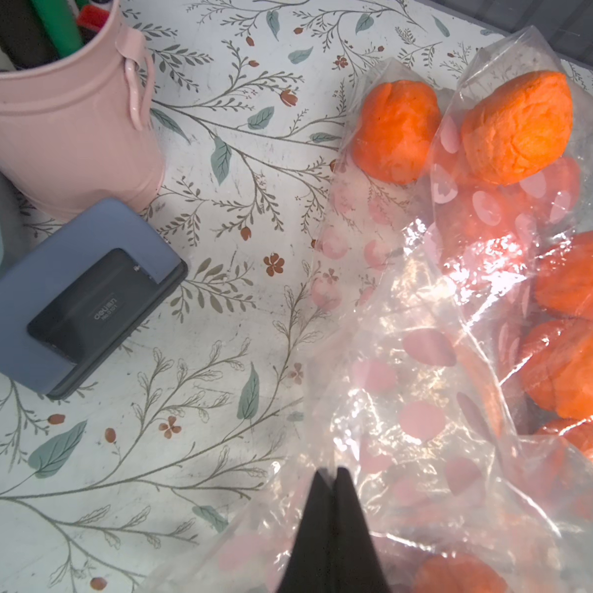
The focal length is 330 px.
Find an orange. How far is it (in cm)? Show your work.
Position in the image: (516, 128)
Edges: (500, 86), (541, 169)
Size in pixels = √((541 - 500)² + (169 - 86)²) = 93 px
Physical size ≈ 5.5 cm
Distance = focal length × physical size / size in pixels = 330 × 5.5 / 93 = 19.5 cm
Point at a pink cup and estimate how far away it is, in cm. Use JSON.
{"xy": [58, 122], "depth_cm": 15.1}
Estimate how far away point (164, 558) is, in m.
0.193
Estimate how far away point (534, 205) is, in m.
0.238
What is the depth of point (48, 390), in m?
0.181
